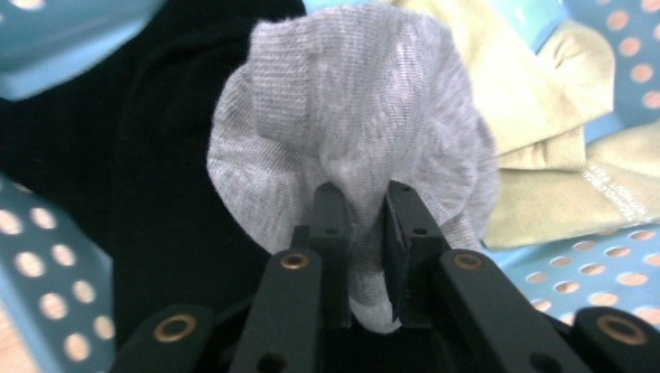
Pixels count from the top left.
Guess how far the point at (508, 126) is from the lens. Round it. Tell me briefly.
Roughly 7in from the viewpoint.
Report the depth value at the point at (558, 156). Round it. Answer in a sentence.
The point at (558, 156) sits about 7in away.
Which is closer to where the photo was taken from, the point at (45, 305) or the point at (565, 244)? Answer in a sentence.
It's the point at (45, 305).
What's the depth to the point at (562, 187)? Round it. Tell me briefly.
6in from the camera.
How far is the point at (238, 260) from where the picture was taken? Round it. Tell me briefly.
About 5in.
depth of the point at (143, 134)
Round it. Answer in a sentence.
Its depth is about 5in.
